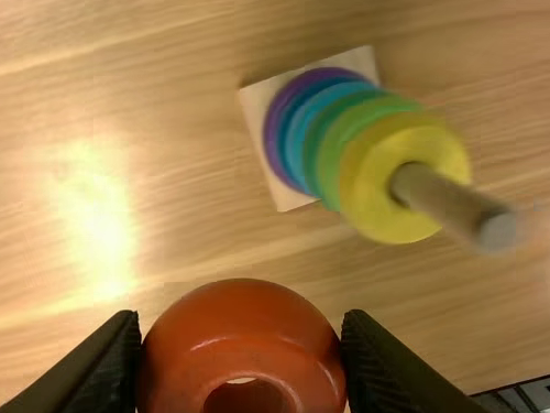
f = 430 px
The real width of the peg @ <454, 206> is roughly 0.6 inches.
